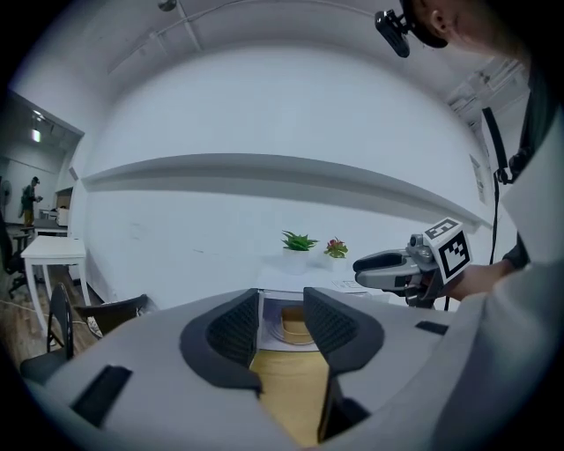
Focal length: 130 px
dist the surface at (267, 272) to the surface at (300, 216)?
About 339 mm

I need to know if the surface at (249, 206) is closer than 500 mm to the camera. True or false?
False

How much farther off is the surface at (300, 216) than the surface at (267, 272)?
About 193 mm

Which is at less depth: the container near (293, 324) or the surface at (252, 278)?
The container near (293, 324)

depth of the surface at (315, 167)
About 620 mm

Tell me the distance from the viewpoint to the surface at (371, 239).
About 696 mm

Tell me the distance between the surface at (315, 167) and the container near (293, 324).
About 706 mm

